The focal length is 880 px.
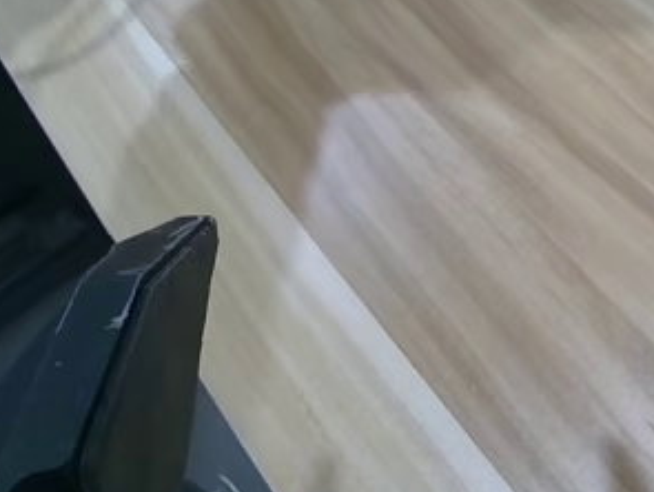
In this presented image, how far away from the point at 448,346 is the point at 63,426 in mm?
181

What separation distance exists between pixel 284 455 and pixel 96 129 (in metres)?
0.144

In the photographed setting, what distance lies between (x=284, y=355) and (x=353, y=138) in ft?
0.256

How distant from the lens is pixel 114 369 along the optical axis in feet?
0.303

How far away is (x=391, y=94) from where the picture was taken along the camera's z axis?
11.85 inches

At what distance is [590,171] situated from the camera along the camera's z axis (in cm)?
26.8

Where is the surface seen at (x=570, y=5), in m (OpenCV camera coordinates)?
(0.086, -0.084, 0.298)

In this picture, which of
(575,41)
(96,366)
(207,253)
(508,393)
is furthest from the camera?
(575,41)

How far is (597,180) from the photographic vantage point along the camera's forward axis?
0.266 metres

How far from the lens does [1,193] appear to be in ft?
3.413

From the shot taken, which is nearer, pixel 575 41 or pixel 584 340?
pixel 584 340

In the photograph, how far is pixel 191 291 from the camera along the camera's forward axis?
118 millimetres

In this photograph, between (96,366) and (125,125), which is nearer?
(96,366)

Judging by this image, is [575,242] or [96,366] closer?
[96,366]

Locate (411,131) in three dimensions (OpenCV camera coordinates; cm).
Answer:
(2.9, -3.8, 29.2)

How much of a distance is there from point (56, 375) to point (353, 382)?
0.173 m

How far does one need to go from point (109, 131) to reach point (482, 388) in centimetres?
16.6

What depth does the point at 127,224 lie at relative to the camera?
304 mm

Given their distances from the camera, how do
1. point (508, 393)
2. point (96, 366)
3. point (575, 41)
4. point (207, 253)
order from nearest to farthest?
point (96, 366), point (207, 253), point (508, 393), point (575, 41)

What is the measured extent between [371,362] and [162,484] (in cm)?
15.9

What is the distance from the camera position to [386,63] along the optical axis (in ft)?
1.008

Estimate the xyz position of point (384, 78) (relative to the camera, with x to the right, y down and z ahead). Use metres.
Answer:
(0.021, -0.059, 0.305)

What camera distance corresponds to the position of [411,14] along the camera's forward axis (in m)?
0.315
